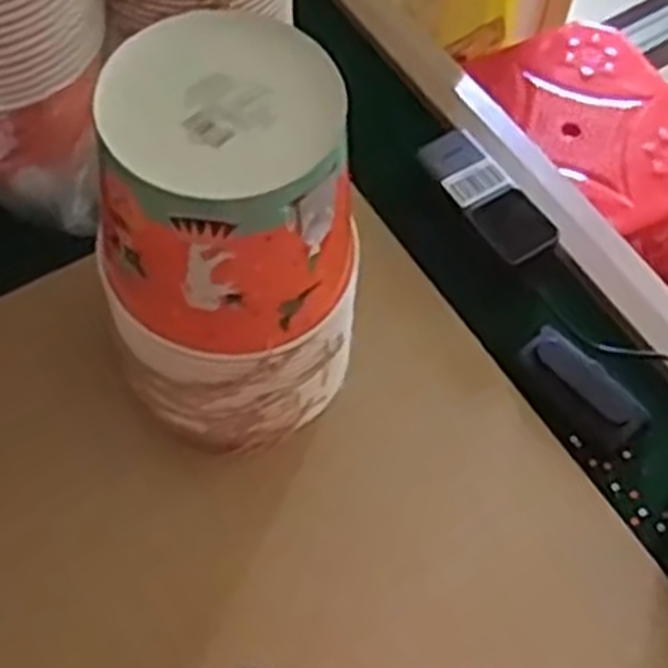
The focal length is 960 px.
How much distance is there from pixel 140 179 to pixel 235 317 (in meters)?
0.106

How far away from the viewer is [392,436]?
26.83 inches

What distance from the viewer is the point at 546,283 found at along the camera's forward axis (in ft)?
2.454

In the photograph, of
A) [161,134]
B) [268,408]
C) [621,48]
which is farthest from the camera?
[621,48]

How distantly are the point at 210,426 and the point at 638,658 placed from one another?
0.319m

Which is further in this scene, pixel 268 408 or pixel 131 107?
pixel 268 408

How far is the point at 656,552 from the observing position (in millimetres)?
674

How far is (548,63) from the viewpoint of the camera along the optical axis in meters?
1.131

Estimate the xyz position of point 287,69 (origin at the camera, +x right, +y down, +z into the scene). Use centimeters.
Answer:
(-2.5, -14.2, 51.3)

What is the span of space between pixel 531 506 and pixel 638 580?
84mm

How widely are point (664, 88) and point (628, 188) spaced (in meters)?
0.133

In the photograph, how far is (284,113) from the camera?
1.650ft

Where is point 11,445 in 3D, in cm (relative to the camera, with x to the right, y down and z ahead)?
(-26.2, 9.0, 78.0)

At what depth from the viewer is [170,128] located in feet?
1.626

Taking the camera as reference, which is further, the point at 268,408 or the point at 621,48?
the point at 621,48

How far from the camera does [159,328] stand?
0.578 m

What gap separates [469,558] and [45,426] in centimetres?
36.1

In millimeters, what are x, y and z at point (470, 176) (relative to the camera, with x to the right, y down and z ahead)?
(108, -125, 762)

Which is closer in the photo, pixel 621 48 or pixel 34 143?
pixel 34 143

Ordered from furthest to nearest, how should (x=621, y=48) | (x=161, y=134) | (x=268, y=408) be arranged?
(x=621, y=48) > (x=268, y=408) > (x=161, y=134)

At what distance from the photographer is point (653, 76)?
42.76 inches

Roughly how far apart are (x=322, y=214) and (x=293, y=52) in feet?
0.296

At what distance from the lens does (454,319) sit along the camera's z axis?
72.3 centimetres
